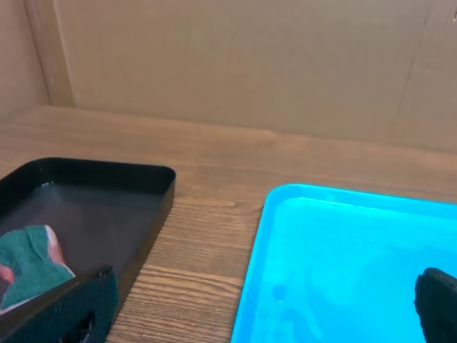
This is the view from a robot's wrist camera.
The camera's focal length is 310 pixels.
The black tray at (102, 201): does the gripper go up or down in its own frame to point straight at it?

Down.

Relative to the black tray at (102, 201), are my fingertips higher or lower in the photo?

Lower.

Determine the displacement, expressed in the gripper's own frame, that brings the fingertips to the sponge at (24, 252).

21.1 centimeters left, 10.7 centimeters down and 13.7 centimeters forward.

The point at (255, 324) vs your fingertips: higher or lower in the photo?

Lower.

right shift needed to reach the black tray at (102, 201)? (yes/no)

No.

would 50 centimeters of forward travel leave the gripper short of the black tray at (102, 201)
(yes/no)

No.

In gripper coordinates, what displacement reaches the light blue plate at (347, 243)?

9.2 centimeters right, 15.6 centimeters down and 21.1 centimeters forward.

